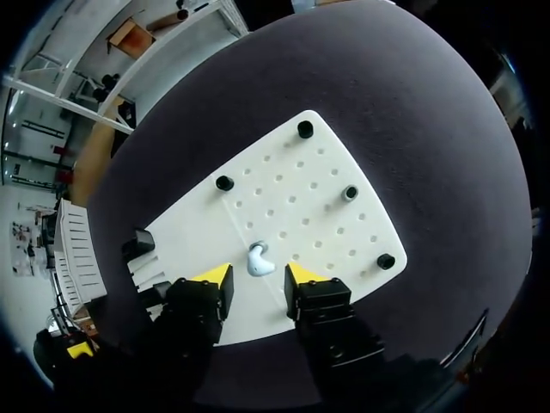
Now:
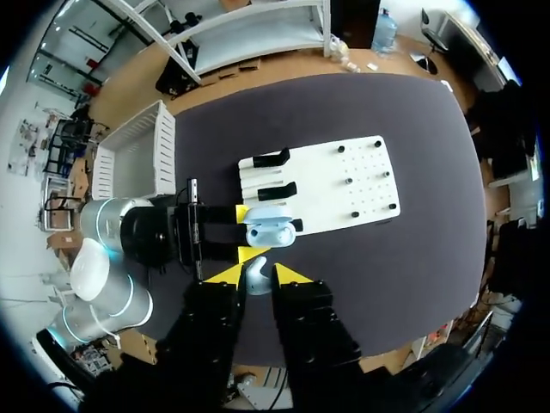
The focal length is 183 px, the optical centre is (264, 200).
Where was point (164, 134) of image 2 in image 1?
[75, 234]
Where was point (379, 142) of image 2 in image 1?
[307, 124]
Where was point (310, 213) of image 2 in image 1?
hidden
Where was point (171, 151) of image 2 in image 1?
[89, 250]
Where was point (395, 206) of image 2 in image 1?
[391, 255]
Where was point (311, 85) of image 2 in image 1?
[177, 96]
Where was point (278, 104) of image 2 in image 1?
[144, 150]
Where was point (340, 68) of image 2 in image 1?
hidden
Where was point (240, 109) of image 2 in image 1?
[116, 178]
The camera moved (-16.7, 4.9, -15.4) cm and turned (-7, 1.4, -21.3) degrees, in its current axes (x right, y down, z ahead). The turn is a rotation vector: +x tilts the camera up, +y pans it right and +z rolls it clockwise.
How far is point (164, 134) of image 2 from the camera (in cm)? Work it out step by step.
Same point in image 1: (75, 234)
Lens distortion: too large to triangulate
Depth by eye: about 36.3 cm
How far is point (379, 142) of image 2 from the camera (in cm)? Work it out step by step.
Same point in image 1: (307, 124)
Lens distortion: too large to triangulate
Depth by eye: about 28.7 cm
